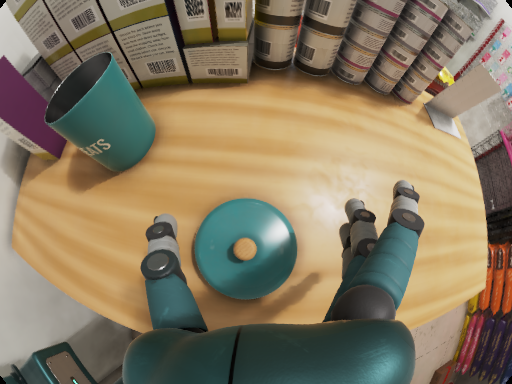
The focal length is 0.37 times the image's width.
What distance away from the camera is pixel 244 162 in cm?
23.6

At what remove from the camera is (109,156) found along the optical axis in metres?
0.18

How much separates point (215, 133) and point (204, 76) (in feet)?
0.37

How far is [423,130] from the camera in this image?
0.27m

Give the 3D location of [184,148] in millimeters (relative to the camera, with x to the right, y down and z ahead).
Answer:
(-97, -59, 240)

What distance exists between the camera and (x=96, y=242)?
198 mm

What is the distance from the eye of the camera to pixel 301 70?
0.29 m

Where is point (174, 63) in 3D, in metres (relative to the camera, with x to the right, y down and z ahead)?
(-0.127, -0.201, 0.230)

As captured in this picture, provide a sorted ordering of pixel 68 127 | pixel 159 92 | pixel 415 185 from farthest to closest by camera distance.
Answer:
pixel 159 92 > pixel 415 185 > pixel 68 127

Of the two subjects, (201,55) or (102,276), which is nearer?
(102,276)

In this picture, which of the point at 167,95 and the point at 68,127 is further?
the point at 167,95

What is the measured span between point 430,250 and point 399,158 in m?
0.16

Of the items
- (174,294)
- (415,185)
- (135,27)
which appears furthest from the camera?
(415,185)

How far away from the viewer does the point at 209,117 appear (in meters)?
0.26

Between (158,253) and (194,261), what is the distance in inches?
4.52

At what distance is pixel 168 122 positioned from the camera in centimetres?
25.2

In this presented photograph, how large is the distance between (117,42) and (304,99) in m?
0.32

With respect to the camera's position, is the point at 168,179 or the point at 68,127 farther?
the point at 168,179

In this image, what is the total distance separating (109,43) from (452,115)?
775mm

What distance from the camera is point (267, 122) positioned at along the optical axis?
0.26 metres

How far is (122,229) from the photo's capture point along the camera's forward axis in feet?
0.68

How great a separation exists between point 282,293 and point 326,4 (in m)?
0.38

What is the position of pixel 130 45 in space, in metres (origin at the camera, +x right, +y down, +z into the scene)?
(-0.189, -0.221, 0.180)
